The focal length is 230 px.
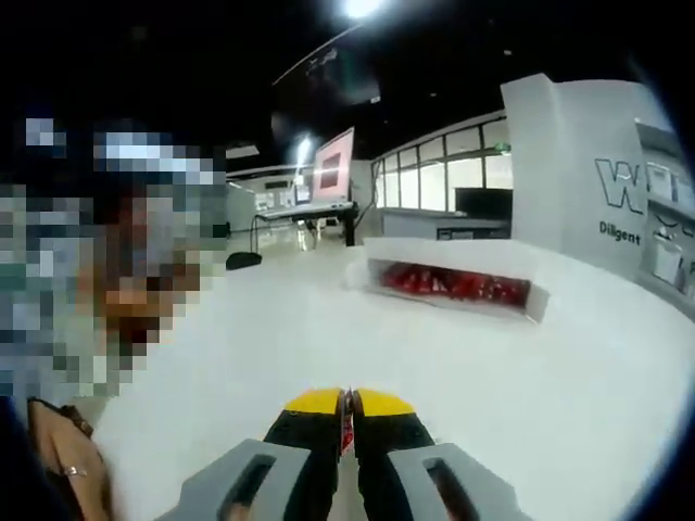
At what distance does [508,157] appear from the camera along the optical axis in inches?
91.31

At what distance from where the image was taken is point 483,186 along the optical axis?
294.8cm

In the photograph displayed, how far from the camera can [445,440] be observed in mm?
110

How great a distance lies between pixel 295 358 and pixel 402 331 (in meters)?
0.115

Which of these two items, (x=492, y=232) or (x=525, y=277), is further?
(x=492, y=232)

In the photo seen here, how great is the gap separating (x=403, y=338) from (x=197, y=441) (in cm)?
21.1

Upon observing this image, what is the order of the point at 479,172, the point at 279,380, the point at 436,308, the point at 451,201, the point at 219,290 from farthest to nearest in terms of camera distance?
the point at 451,201 > the point at 479,172 > the point at 219,290 > the point at 436,308 > the point at 279,380

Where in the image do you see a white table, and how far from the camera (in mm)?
(272, 337), 238 mm

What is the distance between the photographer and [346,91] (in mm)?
504

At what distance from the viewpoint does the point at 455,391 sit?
15.0cm

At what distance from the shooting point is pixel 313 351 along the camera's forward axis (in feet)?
0.702

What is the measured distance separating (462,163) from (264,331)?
13.701 feet

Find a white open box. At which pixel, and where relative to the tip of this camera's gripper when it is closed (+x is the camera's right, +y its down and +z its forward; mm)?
[456,284], offset (140, -49, 172)

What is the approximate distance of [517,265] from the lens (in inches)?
9.25

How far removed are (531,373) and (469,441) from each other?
0.099m

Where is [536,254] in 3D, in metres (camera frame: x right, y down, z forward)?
(0.638, -0.088, 0.586)

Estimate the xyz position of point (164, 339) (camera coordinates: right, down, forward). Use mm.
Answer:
(-238, 76, 217)

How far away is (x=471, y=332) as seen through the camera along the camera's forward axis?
0.226 m

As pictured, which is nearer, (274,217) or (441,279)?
(441,279)
